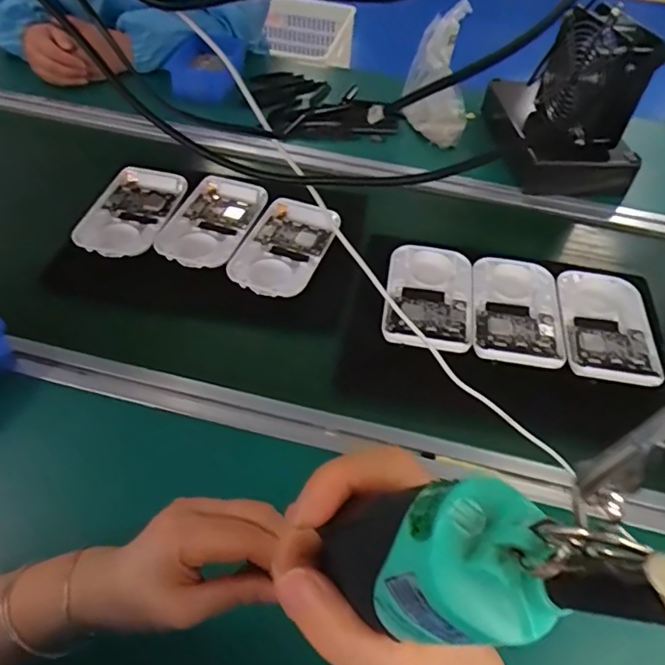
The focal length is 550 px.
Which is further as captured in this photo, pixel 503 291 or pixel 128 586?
pixel 503 291

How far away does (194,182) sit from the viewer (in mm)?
723

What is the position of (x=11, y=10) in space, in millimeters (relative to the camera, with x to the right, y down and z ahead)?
(-531, -532, 916)

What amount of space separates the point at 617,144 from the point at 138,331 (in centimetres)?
68.6

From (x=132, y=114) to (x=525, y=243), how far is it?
23.42 inches

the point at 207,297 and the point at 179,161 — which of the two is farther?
the point at 179,161

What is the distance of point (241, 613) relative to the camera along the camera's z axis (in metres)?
0.361

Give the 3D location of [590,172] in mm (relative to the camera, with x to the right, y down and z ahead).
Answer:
(369, -230, 796)

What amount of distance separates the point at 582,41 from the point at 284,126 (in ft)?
1.406

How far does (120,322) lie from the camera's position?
602 mm

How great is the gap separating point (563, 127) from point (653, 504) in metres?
0.519

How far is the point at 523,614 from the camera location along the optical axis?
12.5 centimetres

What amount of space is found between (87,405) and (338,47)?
1.976 m

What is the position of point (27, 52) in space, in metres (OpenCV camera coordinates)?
(-0.448, -0.411, 0.814)

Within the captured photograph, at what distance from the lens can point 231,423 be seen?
530mm

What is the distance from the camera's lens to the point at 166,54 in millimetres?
947

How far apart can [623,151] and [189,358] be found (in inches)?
25.98

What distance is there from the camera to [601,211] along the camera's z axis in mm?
812

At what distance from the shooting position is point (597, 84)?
2.396ft

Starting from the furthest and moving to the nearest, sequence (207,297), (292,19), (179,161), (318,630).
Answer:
(292,19) > (179,161) > (207,297) > (318,630)

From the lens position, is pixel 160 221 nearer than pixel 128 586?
No

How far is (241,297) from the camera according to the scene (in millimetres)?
620

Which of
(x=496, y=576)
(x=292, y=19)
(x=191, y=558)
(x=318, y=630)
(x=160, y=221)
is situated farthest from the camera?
(x=292, y=19)
